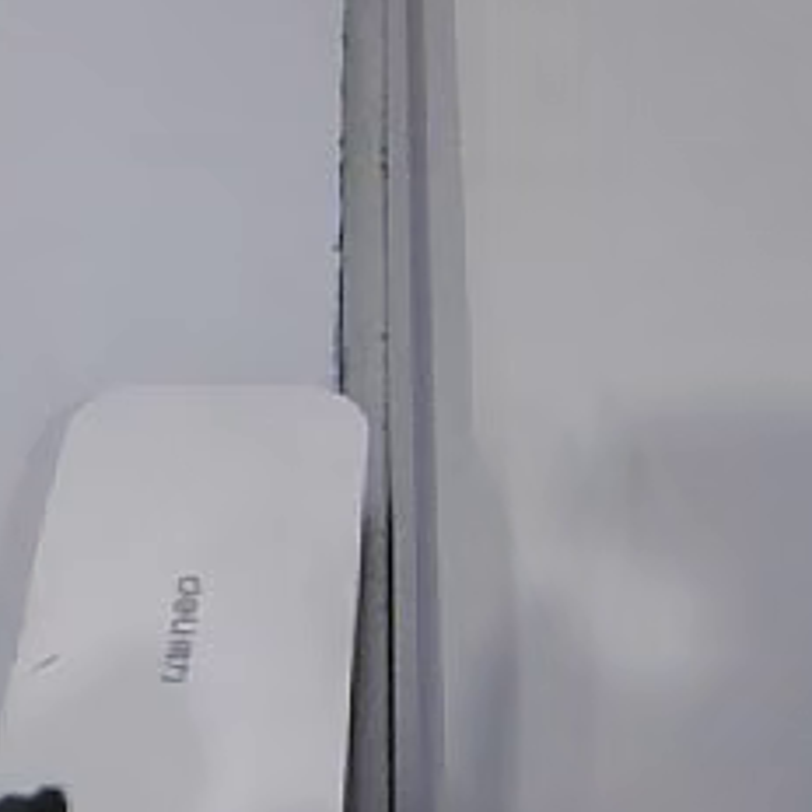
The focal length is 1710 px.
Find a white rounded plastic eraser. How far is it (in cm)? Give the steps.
Pixel: (190, 617)
Edge pixels: (10, 691), (348, 712)
Size in the image = √((348 − 10)² + (712 − 691)²) = 339 px
Physical size ≈ 6.2 cm
Distance from the camera = focal length × physical size ÷ size in the image = 1710 × 6.2 ÷ 339 = 31.3 cm
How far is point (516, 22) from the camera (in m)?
0.490
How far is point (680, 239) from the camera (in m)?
0.440
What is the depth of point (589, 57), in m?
0.481
